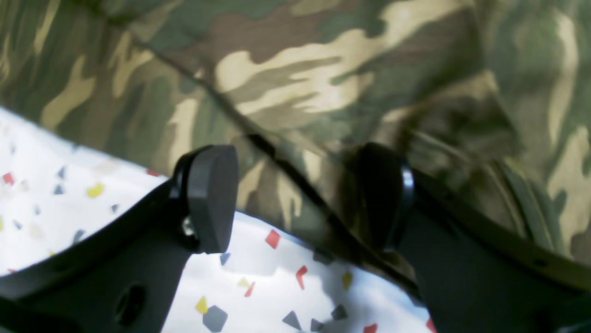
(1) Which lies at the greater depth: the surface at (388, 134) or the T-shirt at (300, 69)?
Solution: The T-shirt at (300, 69).
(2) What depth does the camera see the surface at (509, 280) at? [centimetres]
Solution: About 5.1 centimetres.
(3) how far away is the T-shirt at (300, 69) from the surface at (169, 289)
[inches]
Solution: About 4.5 inches.
